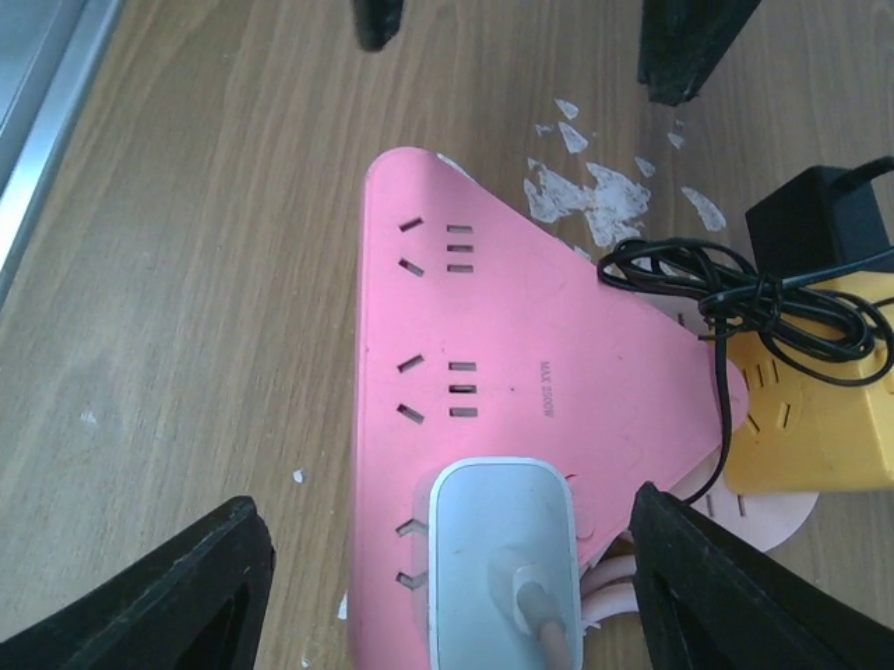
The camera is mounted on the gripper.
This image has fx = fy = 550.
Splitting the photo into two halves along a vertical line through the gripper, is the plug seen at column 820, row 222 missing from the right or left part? Left
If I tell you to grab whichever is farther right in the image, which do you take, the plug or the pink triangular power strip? The plug
